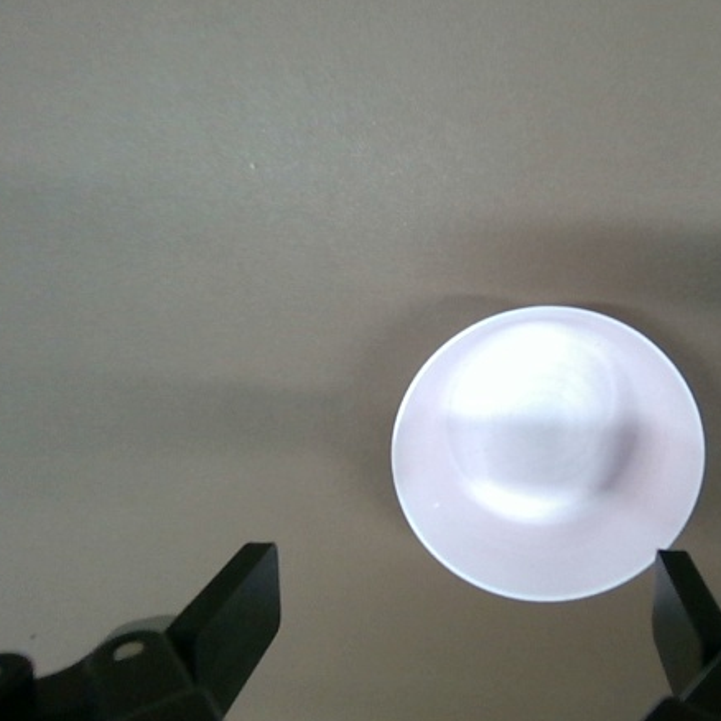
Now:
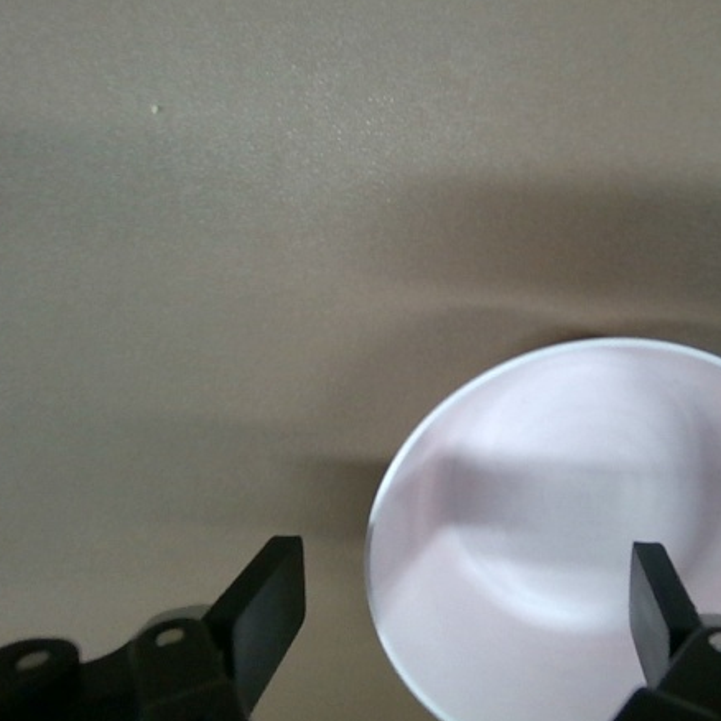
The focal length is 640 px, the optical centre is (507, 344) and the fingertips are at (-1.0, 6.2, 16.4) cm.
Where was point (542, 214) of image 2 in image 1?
[507, 232]
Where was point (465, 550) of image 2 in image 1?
[458, 468]
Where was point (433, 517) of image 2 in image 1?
[433, 442]
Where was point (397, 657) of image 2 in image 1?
[413, 520]
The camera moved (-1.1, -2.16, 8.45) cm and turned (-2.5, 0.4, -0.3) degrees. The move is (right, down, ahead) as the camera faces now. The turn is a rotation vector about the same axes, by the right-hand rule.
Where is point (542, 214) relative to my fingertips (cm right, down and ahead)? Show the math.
Match in image 1: (507, 232)
Lens distortion: small
Without the rotation = (507, 232) rotated by (2.5, -0.4, 0.3) degrees = (503, 203)
Disparity in x = 503 - 542 = -39 px
Pixels from centre = 503 - 507 = -4 px
Depth = (focal length · move right - pixels from centre · move ahead) / disparity = (640 · (-1.1) - (-4) · 8.45) / (-39) = (-704 - (-33.8)) / (-39) = -670.2 / (-39) = 17.2 cm
Right of the camera = (x - centre x) · depth / focal length = (542 - 507) · 17.2 / 640 = 0.9 cm
Down from the camera = (y - centre y) · depth / focal length = (214 - 344) · 17.2 / 640 = -3.5 cm
From the fingertips = (right, down, depth) - fingertips = (0.9, -3.5, 17.2) - (-1.0, 6.2, 16.4) = (1.9, -9.7, 0.8) cm
Between the fingers? no
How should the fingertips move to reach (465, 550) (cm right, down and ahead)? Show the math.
Match in image 1: (458, 468)
Lens distortion: small
Without the rotation = (458, 468) rotated by (2.5, -0.4, 0.3) degrees = (453, 439)
Disparity in y = 439 - 550 = -111 px
Pixels from centre = 439 - 344 = 95 px
Depth = (focal length · move down - pixels from centre · move ahead) / disparity = (640 · (-2.16) - 95 · 8.45) / (-111) = (-1382.4 - 802.75) / (-111) = -2185.15 / (-111) = 19.7 cm
Right of the camera = (x - centre x) · depth / focal length = (465 - 507) · 19.7 / 640 = -1.3 cm
Down from the camera = (y - centre y) · depth / focal length = (550 - 344) · 19.7 / 640 = 6.3 cm
From the fingertips = (right, down, depth) - fingertips = (-1.3, 6.3, 19.7) - (-1.0, 6.2, 16.4) = (-0.3, 0.1, 3.3) cm
Between the fingers? no
